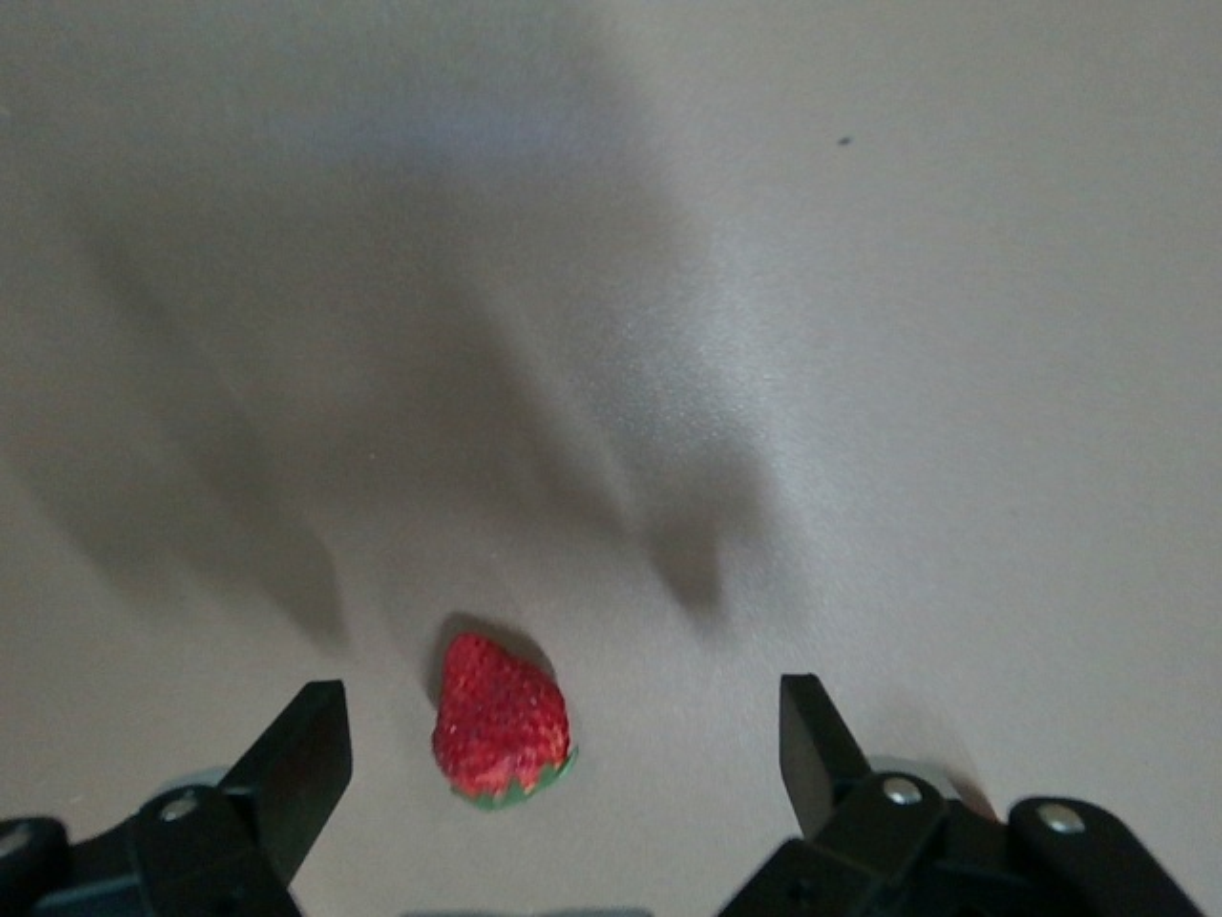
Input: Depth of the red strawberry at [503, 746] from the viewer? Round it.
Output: ~16 centimetres
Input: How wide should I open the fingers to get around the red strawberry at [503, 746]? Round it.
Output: ~3 centimetres
